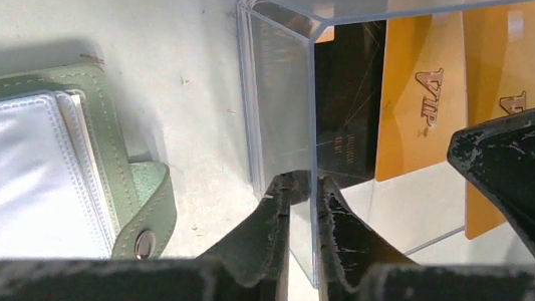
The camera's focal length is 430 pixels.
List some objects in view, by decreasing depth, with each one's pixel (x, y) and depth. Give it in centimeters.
orange card: [424, 102], 18.9 cm
black card: [348, 66], 16.5 cm

